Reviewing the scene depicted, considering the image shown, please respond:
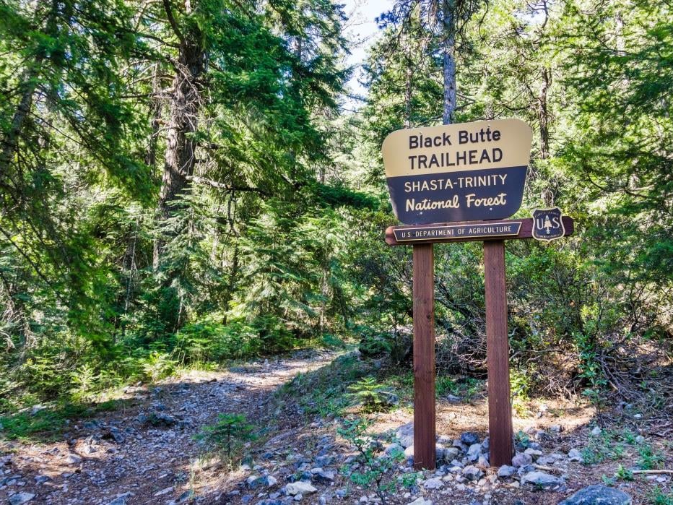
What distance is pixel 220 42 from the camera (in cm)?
1078

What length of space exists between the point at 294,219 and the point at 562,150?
7063mm

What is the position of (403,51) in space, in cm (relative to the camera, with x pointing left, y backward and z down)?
(-156, -1019, -468)

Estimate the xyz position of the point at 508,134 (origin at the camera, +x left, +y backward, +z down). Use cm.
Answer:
(-174, -439, -119)

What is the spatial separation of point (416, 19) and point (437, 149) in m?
6.39

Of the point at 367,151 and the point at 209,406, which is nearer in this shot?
the point at 209,406

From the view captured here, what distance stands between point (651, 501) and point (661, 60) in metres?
5.04

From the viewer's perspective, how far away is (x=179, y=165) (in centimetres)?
1254

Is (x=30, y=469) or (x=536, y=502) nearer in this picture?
(x=536, y=502)

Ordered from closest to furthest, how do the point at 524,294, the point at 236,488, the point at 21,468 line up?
the point at 236,488 < the point at 21,468 < the point at 524,294

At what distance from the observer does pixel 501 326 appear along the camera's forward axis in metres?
4.26

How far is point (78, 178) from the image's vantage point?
10.8 metres

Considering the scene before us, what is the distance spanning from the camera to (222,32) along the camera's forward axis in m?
10.9

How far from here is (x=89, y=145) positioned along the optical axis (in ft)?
20.6

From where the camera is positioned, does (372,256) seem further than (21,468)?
Yes

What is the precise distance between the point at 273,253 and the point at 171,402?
5023 mm

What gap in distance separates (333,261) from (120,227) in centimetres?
594

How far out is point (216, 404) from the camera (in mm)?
8317

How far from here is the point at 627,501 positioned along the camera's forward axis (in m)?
3.02

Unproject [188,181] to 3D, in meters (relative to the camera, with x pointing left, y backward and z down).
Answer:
(4.27, -12.65, -2.04)

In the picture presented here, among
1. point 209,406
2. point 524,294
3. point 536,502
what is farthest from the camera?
point 209,406

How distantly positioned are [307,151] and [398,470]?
10.2m

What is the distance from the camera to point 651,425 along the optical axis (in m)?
4.56
